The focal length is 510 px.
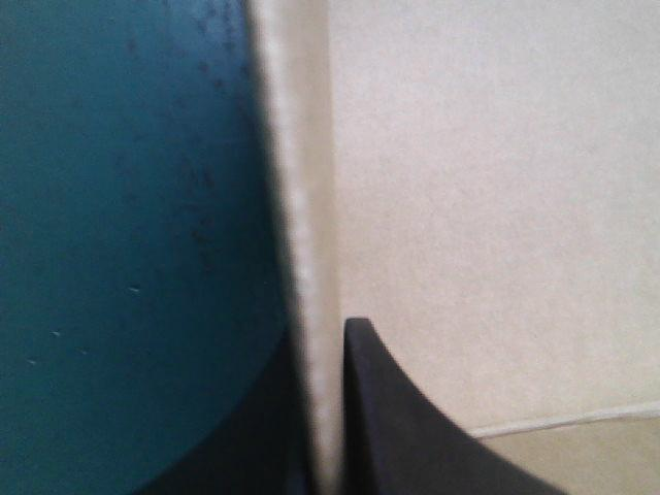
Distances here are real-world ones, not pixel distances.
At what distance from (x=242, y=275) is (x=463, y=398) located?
90 millimetres

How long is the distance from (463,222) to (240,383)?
3.66 inches

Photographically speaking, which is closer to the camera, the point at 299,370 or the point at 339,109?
the point at 299,370

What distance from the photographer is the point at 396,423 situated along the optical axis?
0.243ft

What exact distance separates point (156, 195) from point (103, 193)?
15 millimetres

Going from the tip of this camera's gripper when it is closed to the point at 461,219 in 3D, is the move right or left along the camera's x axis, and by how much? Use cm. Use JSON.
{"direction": "right", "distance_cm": 4.2}

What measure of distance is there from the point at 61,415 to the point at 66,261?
57mm

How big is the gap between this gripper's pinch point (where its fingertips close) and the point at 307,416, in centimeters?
4.2

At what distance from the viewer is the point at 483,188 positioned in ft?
0.53

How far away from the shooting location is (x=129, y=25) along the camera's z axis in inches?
5.52

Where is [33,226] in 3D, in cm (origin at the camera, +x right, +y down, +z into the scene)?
(-8.7, 0.1, 15.4)

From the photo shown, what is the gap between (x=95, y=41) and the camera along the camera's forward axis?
0.462 feet

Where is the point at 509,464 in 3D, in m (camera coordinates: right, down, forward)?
(0.023, 0.030, 0.064)

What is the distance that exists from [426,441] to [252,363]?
0.11m

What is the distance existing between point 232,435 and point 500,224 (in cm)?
12.0

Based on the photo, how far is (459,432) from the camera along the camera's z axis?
0.237 feet

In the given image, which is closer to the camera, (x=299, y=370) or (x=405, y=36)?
(x=299, y=370)

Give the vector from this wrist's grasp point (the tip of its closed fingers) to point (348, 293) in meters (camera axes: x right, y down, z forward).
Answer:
(0.006, -0.008, 0.046)

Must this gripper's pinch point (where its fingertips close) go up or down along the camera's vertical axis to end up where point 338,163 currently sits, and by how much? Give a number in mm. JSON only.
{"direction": "up", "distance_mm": 49}

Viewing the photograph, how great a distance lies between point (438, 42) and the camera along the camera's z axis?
0.15 meters

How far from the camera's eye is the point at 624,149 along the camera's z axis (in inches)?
6.41

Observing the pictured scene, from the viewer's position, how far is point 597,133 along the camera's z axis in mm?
161

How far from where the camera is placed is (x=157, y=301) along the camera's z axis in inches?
6.48

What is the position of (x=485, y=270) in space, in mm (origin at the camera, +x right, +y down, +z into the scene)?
(53, 16, 169)

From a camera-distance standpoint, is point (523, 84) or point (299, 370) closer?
point (299, 370)
